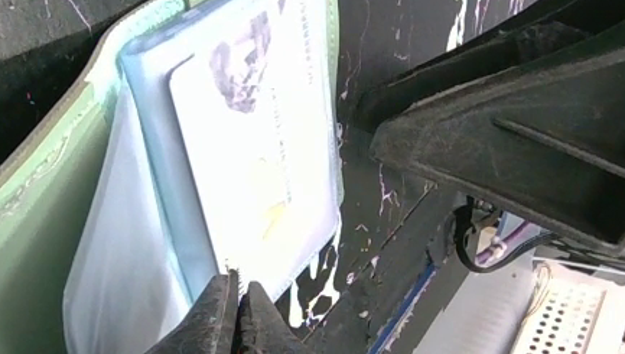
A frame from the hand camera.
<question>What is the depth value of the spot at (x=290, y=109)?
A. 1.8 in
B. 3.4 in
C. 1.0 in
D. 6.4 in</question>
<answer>D. 6.4 in</answer>
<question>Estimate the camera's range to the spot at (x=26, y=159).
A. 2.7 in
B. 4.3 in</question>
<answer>B. 4.3 in</answer>
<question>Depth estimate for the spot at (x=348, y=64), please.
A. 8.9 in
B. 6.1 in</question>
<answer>A. 8.9 in</answer>
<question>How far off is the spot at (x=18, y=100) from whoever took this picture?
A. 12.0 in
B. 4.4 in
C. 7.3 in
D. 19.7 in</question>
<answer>B. 4.4 in</answer>
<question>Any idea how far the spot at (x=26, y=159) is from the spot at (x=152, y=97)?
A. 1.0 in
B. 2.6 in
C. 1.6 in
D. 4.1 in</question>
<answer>A. 1.0 in</answer>
